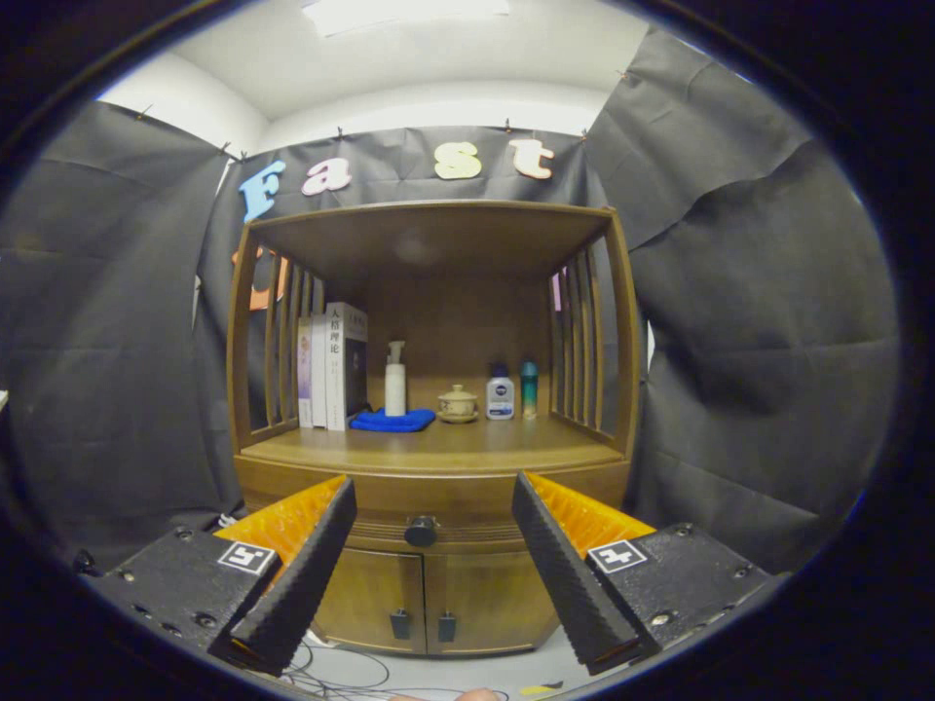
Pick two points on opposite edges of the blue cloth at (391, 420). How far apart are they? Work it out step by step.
Actual size ≈ 15.0 cm
Opposite edges: (354, 420), (432, 420)
Size in the image = 432 - 354 = 78 px
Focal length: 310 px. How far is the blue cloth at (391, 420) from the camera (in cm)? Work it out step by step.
Depth = focal length × actual size / size in the image = 310 × 15.0 / 78 = 59.6 cm
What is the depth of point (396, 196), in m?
1.071
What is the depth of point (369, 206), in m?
0.381
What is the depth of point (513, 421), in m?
0.634
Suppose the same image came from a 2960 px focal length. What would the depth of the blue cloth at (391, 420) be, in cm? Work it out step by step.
Depth = focal length × actual size / size in the image = 2960 × 15.0 / 78 = 569.2 cm
